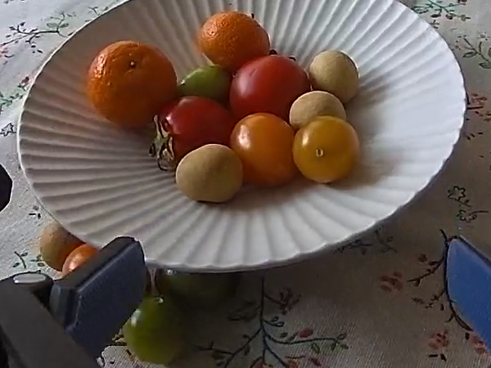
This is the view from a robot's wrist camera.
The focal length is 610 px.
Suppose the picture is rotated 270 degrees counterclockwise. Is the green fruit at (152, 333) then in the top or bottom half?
top
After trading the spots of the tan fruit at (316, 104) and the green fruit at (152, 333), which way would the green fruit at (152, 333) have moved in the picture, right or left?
right
